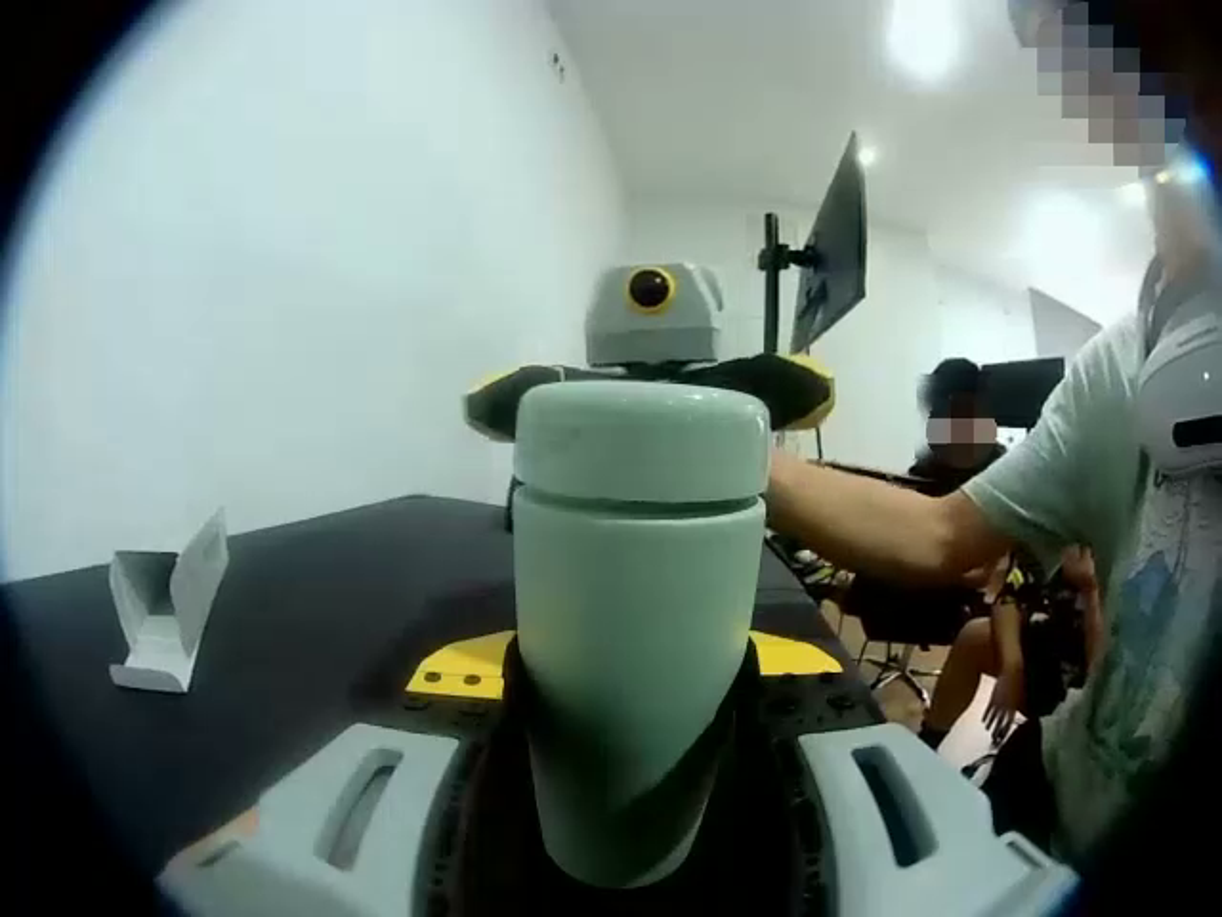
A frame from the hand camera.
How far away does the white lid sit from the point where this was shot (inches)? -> 2.8 in.
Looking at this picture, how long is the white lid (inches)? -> 2.1 in.
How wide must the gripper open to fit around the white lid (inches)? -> 0.8 in.
